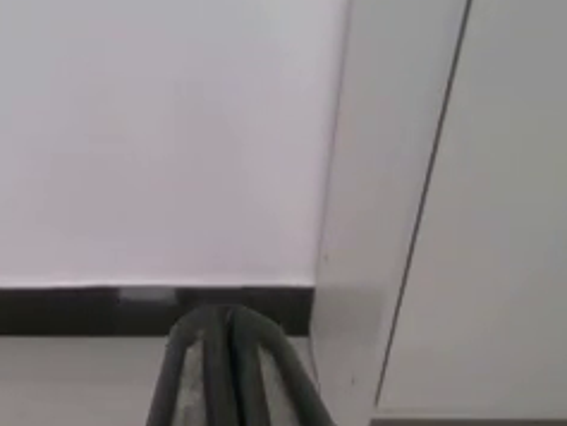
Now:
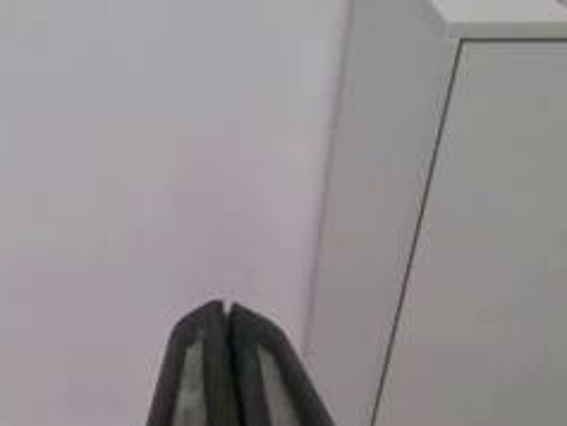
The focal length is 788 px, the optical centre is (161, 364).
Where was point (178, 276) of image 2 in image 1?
[175, 14]
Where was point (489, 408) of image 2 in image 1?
out of view
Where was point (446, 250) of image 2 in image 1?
out of view
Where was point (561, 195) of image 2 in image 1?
out of view
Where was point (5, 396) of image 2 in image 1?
out of view
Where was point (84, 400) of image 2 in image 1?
[64, 207]
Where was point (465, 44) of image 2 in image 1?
out of view
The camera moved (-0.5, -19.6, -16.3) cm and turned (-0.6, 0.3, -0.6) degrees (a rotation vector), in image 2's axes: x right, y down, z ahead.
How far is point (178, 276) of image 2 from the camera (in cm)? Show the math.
Same point in image 1: (175, 14)
Lens distortion: small
Corrected for the turn = (175, 14) rotated by (0.6, -0.3, 0.6) degrees = (175, 4)
Parallax in y = 4 - 276 = -272 px
Pixels from centre = 4 - 364 = -360 px
Depth = (focal length · move down - pixels from centre · move ahead) / parallax = (788 · (-19.6) - (-360) · (-16.3)) / (-272) = (-15444.8 - 5868) / (-272) = -21312.8 / (-272) = 78.4 cm
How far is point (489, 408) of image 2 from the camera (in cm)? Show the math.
Same point in image 1: out of view, so can't triangulate
Depth by eye ≈ 56.4 cm
